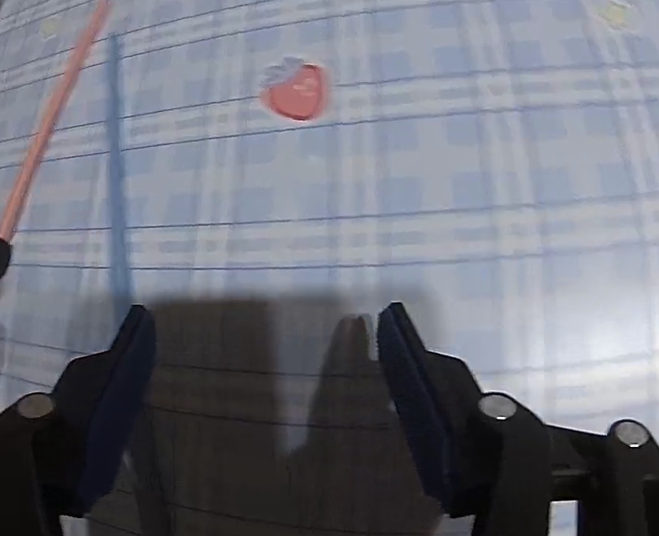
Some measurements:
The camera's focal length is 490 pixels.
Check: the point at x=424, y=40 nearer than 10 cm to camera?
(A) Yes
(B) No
B

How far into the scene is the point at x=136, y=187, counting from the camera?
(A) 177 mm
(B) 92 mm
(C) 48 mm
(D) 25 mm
A

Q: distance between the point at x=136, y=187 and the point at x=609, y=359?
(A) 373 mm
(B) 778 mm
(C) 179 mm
C

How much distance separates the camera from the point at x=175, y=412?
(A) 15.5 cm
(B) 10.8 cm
A

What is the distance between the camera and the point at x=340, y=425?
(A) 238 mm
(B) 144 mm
B

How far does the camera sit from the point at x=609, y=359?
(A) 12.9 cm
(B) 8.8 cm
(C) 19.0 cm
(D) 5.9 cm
A

